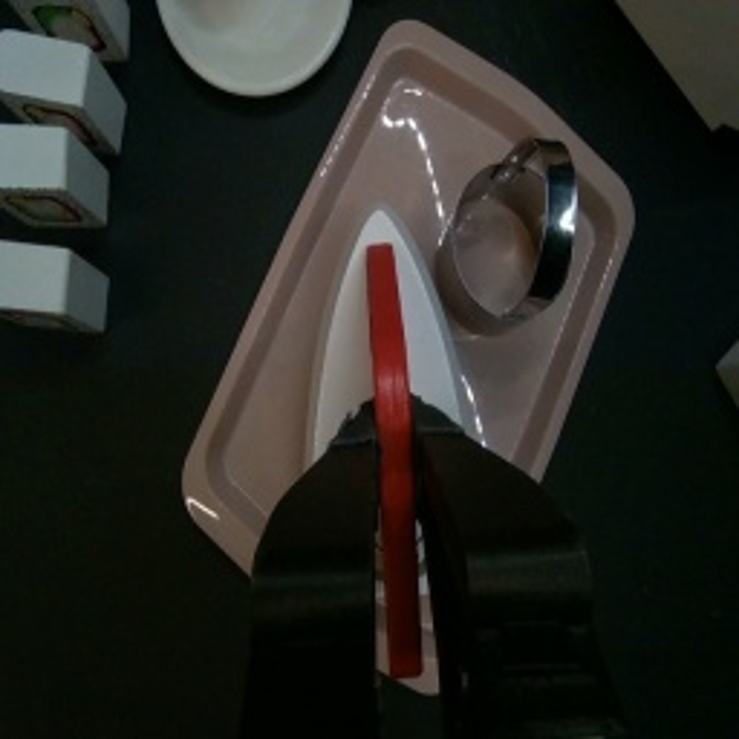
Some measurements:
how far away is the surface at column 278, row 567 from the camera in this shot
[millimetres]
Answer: 72
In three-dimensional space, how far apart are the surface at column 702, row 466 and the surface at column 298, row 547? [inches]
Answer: 10.3
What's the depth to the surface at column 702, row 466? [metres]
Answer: 0.248
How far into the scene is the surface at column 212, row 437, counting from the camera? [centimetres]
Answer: 21.7
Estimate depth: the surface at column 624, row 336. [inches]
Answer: 9.9
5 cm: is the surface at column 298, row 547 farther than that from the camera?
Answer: Yep
